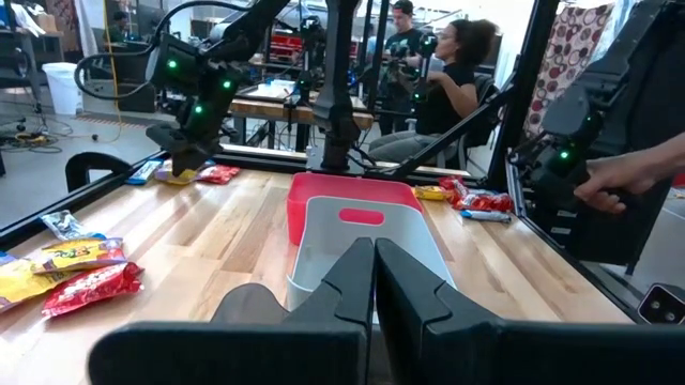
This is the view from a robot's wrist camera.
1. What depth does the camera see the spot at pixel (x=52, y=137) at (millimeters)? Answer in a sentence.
It's 3507 millimeters away.
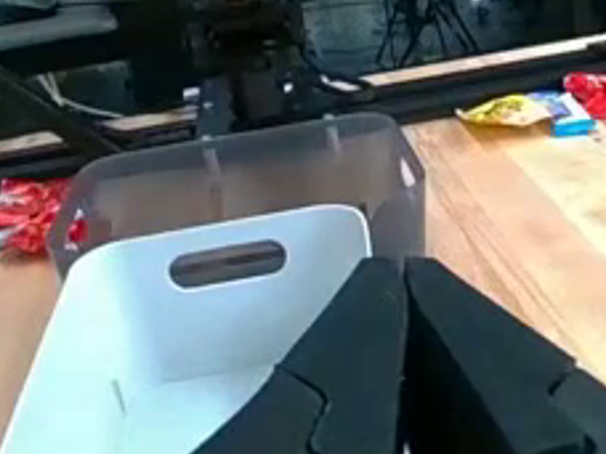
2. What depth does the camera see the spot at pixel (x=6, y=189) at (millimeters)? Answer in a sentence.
It's 728 millimeters away.
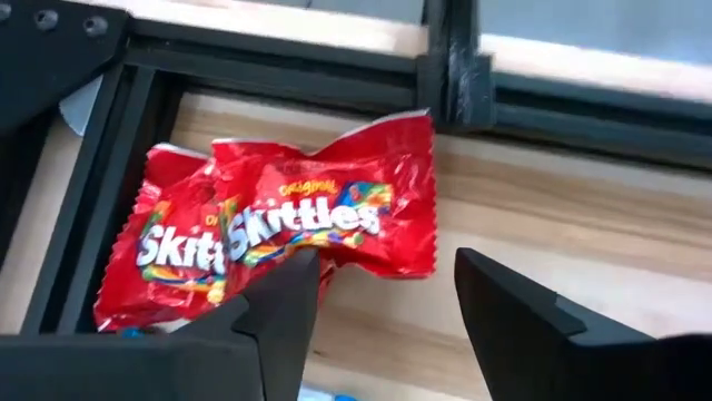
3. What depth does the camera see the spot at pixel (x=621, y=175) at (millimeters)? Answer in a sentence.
It's 129 millimeters away.
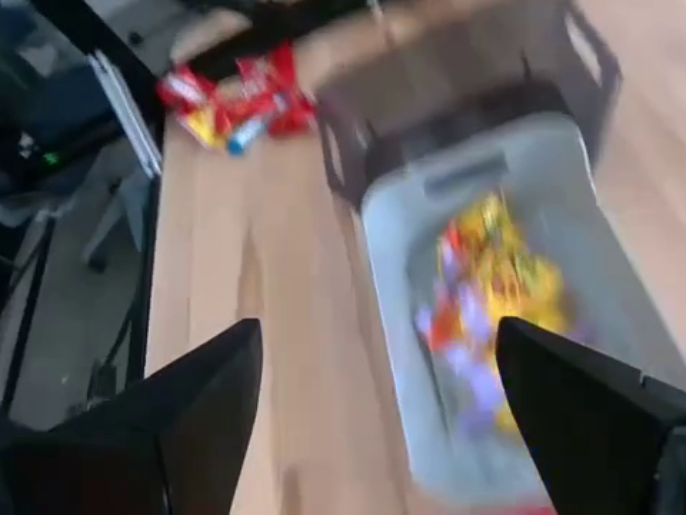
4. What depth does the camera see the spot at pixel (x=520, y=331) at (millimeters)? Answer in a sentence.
It's 96 millimeters away.
